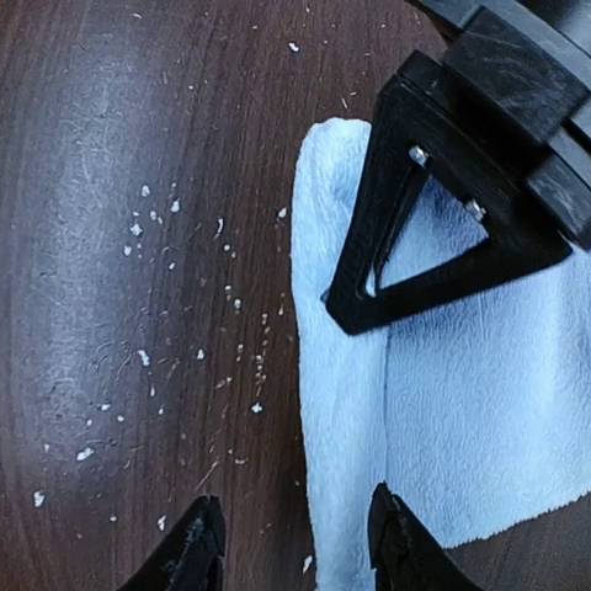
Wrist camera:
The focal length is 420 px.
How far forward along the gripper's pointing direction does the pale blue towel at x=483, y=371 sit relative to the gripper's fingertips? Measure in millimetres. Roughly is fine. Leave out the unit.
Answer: 71
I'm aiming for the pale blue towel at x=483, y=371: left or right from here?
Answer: right
